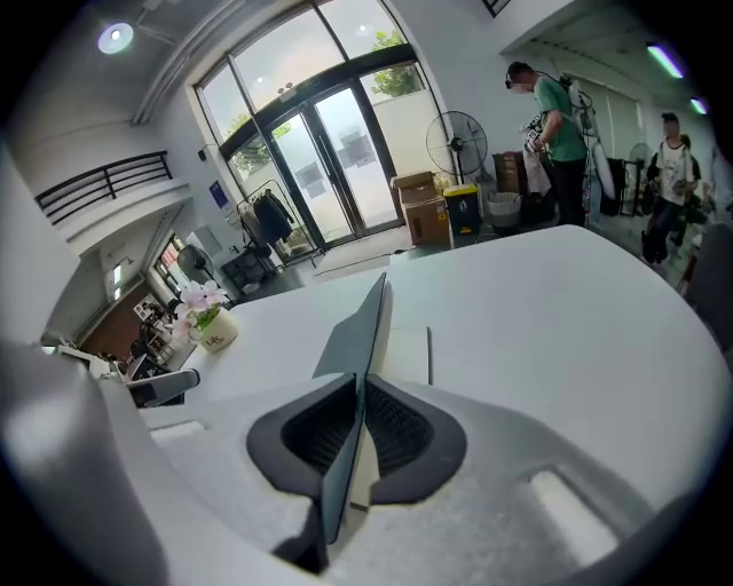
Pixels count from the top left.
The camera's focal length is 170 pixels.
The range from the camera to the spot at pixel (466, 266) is 11.3 in.
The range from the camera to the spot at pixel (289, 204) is 96.5 in.
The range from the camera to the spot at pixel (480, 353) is 6.6 in.
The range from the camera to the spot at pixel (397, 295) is 11.8 in.
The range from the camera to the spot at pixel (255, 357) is 12.0 in.
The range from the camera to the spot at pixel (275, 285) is 110.5 in.
